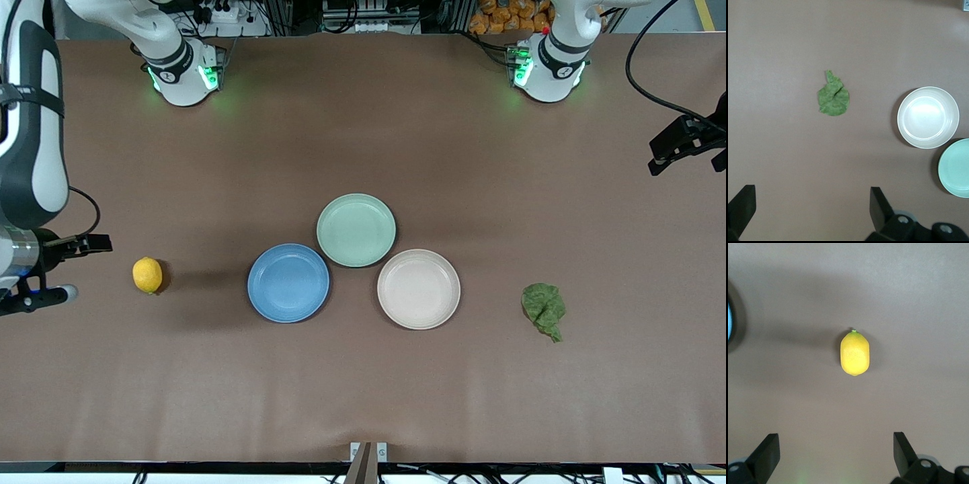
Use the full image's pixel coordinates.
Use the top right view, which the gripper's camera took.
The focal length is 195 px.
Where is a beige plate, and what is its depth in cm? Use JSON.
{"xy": [927, 118], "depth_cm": 63.1}
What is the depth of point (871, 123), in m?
0.64
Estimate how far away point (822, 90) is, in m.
0.63
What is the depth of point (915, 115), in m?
0.63
